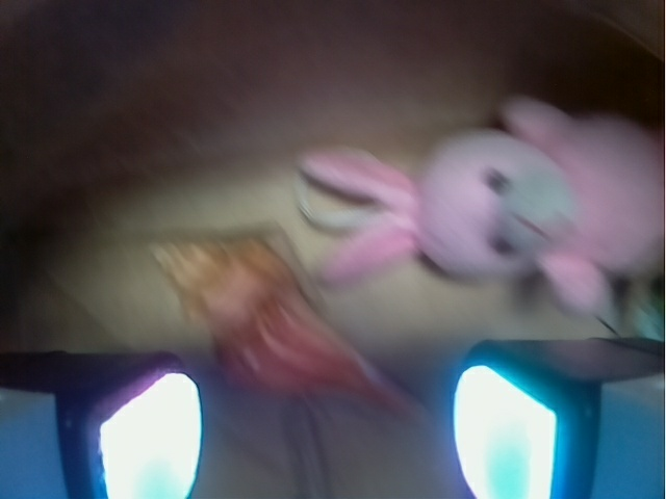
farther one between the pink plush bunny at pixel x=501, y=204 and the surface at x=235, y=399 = surface at x=235, y=399
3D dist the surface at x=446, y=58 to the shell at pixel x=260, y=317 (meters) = 0.076
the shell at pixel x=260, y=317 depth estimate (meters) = 0.074
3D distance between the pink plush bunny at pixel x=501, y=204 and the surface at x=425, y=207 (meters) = 0.018
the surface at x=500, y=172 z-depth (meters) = 0.077
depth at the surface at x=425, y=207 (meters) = 0.088
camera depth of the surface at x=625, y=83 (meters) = 0.075
